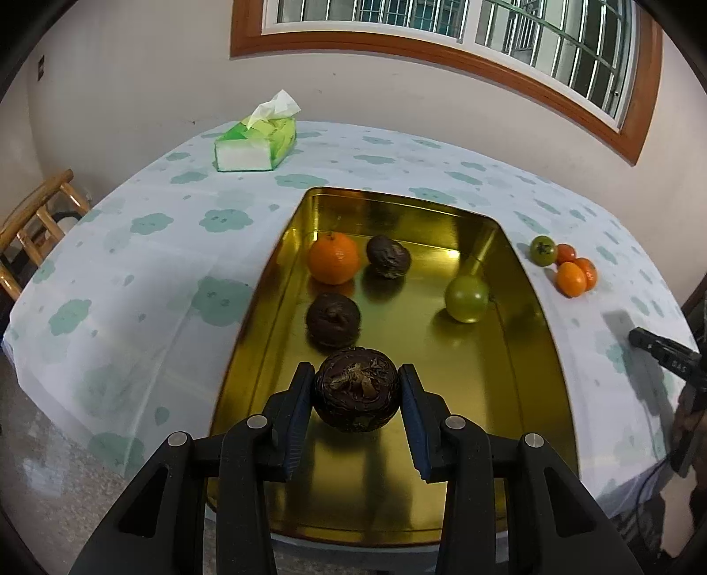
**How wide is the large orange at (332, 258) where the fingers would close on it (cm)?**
Approximately 3.8 cm.

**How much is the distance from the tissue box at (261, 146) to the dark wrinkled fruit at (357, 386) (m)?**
Approximately 0.354 m.

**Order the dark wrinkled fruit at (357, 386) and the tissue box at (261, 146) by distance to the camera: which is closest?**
The dark wrinkled fruit.

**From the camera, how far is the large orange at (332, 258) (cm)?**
Approximately 19.0 cm.

